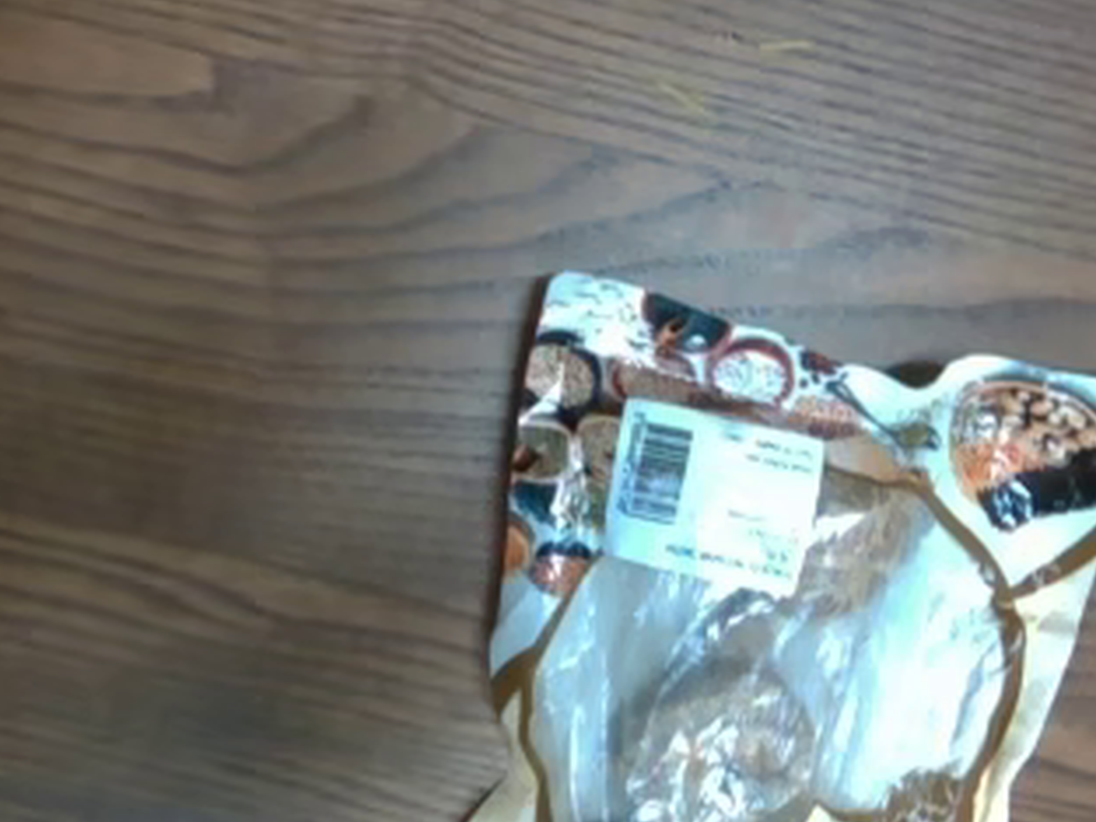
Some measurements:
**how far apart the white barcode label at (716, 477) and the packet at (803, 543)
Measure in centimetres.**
The distance is about 2.7 centimetres.

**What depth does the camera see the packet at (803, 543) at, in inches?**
Its depth is about 10.9 inches.

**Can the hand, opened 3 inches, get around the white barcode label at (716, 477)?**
yes

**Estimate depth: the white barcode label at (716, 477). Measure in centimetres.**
Roughly 27.4 centimetres from the viewpoint.

